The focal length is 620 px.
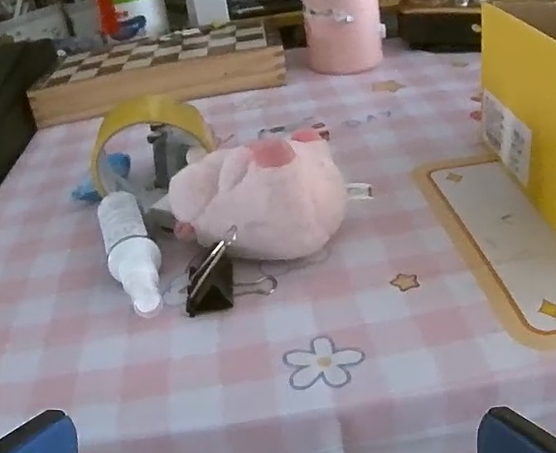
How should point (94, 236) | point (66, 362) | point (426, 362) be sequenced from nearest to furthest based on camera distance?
point (426, 362) < point (66, 362) < point (94, 236)

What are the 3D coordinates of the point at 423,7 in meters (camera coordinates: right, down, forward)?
(0.172, -0.262, 0.695)

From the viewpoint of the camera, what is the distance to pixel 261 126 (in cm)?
57.0

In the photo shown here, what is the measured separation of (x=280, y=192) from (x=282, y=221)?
0.056 feet

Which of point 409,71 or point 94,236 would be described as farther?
point 409,71

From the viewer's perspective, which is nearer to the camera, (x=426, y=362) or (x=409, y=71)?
(x=426, y=362)

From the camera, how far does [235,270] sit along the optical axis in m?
0.382

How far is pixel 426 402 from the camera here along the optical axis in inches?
11.06

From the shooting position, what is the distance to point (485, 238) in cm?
37.8

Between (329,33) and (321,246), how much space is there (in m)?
0.345

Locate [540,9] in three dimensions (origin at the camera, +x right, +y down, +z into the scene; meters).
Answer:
(0.204, -0.172, 0.433)

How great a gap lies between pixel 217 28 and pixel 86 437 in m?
0.571

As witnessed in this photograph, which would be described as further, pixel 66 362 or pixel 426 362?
pixel 66 362

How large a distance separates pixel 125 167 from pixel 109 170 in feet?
0.176

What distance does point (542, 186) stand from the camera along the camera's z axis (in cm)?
38.2

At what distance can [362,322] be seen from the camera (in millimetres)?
327

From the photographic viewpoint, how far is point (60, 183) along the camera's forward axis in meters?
0.532

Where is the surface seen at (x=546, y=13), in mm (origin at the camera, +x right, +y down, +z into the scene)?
(209, -169, 434)

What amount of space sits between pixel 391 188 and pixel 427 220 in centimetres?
5.0

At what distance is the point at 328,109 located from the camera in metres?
0.586

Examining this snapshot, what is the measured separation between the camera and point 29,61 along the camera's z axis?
2.393ft

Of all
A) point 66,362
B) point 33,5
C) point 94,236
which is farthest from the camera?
point 33,5

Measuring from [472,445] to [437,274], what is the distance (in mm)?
103
